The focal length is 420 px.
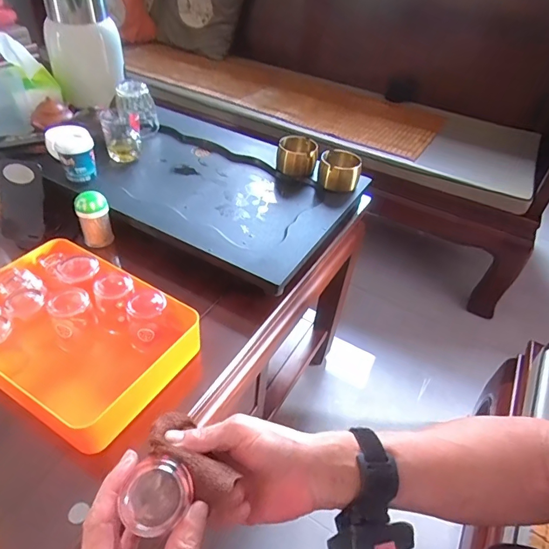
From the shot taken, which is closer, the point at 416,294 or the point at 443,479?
the point at 443,479

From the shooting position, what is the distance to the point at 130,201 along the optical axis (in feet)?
2.325

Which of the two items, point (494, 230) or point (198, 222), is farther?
point (494, 230)

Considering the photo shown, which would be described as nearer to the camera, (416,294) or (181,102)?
(416,294)

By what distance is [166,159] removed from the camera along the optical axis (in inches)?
33.69

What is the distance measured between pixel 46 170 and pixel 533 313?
54.86 inches

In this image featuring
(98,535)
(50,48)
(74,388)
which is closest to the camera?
(98,535)

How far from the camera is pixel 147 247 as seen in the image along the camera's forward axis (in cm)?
70.5

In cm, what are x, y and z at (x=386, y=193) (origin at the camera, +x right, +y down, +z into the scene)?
(34.9, -25.3, 132.1)

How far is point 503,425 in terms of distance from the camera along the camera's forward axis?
384mm

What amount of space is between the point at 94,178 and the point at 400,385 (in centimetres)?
91.7

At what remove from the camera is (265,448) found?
33.6cm

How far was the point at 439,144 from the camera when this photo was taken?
134.6 centimetres

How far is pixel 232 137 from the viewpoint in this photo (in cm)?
90.9

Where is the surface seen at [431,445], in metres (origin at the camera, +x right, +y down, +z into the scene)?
(0.136, 0.149, 0.369)

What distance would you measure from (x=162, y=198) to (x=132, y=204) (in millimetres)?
55

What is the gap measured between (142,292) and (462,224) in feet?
3.335

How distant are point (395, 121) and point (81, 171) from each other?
1136 millimetres

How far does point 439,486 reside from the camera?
13.93 inches

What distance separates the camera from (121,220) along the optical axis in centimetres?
69.4

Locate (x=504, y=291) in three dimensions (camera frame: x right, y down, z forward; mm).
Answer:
(712, 53, 1313)

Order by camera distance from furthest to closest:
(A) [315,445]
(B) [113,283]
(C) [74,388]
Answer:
(B) [113,283] → (C) [74,388] → (A) [315,445]

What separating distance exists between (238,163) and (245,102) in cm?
76.0
